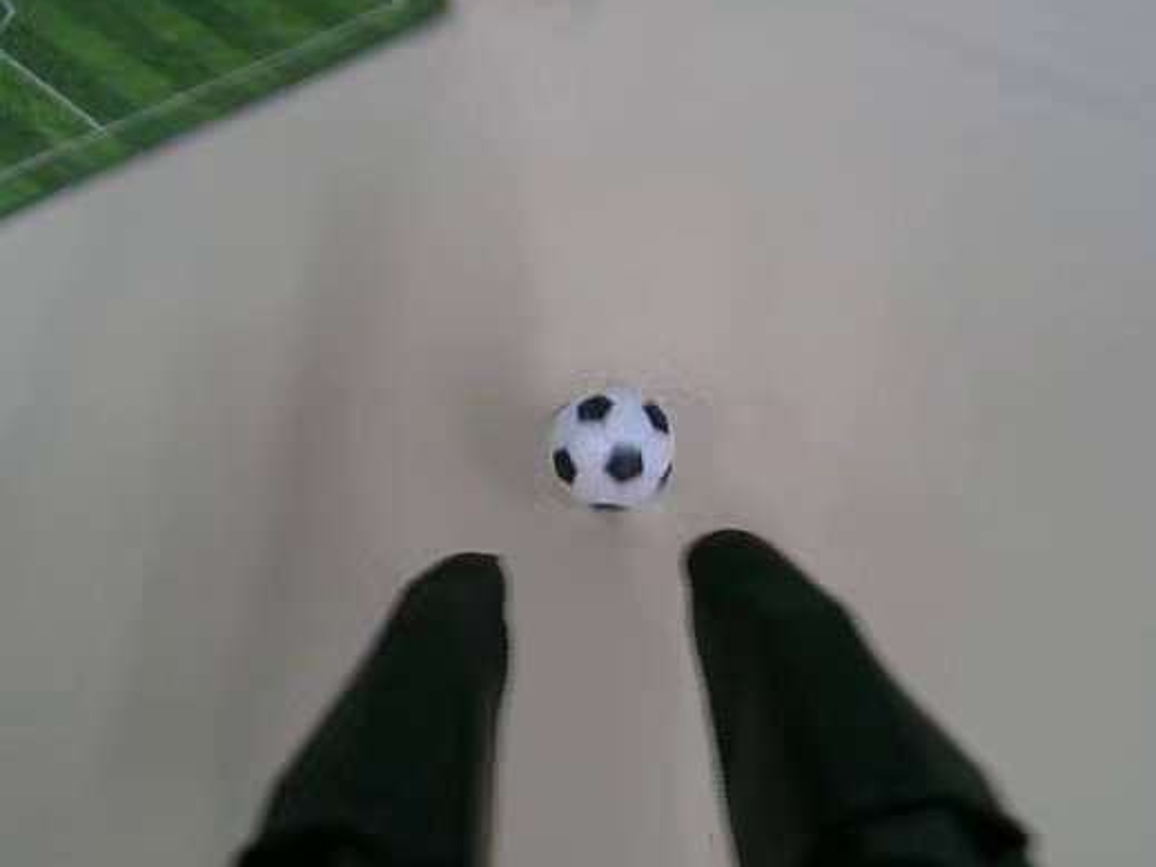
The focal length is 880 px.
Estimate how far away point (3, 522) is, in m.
0.180
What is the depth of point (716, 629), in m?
0.087
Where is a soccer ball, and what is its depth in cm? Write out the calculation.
Position in the image: (611, 440)
Endpoints: (551, 447), (673, 447)
Size in pixels = 673 - 551 = 122 px
Real size ≈ 2.5 cm
Depth = focal length × real size / size in pixels = 880 × 2.5 / 122 = 18.0 cm
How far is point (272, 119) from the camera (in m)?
0.273
